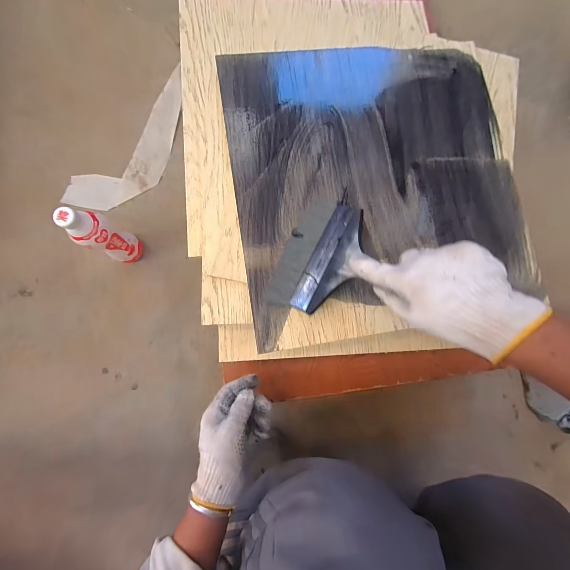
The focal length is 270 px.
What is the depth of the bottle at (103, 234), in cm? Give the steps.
Edge pixels: (52, 214), (143, 252)
Real size ~ 18.8 cm
Size in the image = sqrt((143 - 52)**2 + (252 - 214)**2) = 99 px
Depth = focal length * real size / size in the image = 270 * 18.8 / 99 = 51.3 cm
